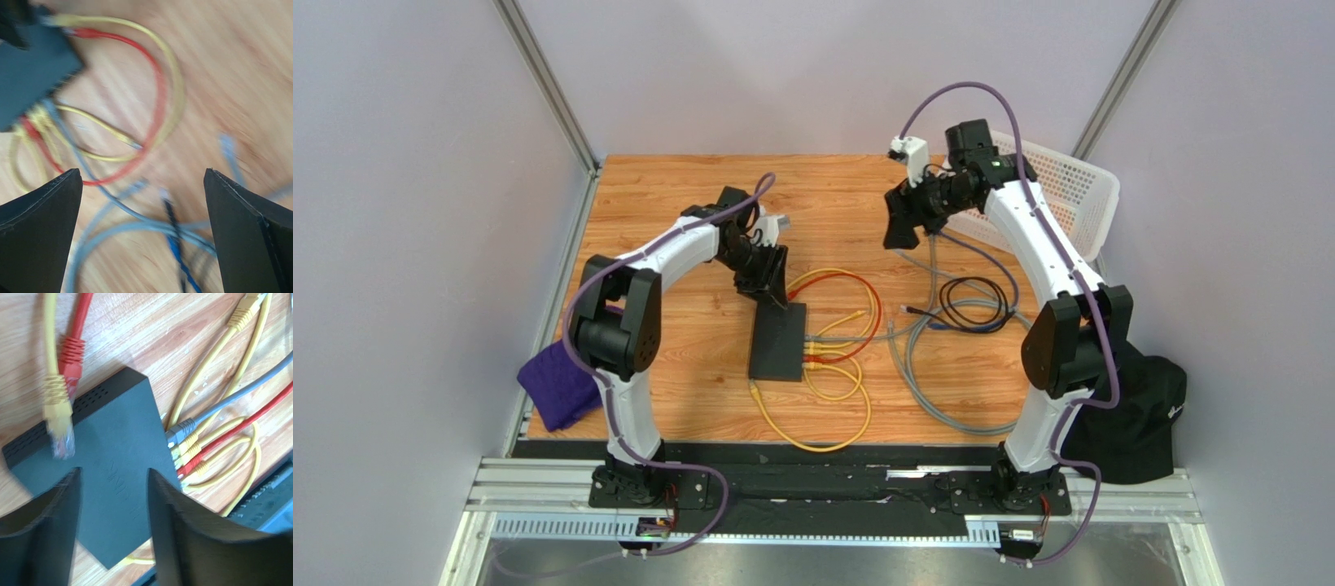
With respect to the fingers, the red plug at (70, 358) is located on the left.
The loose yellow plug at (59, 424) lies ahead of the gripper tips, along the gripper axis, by 1.6cm.
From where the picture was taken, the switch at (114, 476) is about 19.1cm away.
